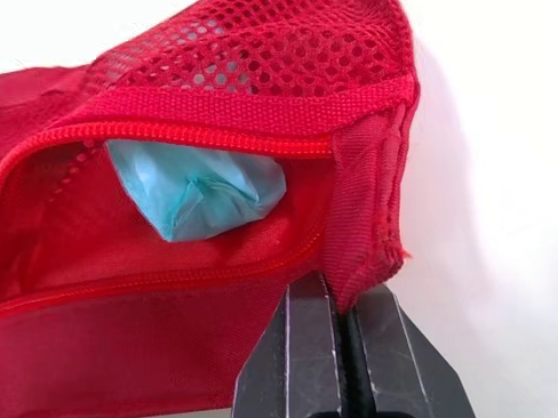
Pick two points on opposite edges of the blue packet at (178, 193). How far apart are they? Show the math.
True size ~ 3.9 cm
Endpoints: (124, 187), (275, 205)
Size in pixels = sqrt((275 - 124)**2 + (205 - 187)**2) = 152 px
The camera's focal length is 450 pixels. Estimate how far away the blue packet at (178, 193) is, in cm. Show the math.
Distance from the camera = focal length * true size / size in pixels = 450 * 3.9 / 152 = 11.5 cm
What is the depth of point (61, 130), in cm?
10.0
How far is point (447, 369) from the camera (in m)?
0.064
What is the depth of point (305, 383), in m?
0.061
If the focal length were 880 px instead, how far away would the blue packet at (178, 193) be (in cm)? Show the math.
Distance from the camera = focal length * true size / size in pixels = 880 * 3.9 / 152 = 22.6 cm
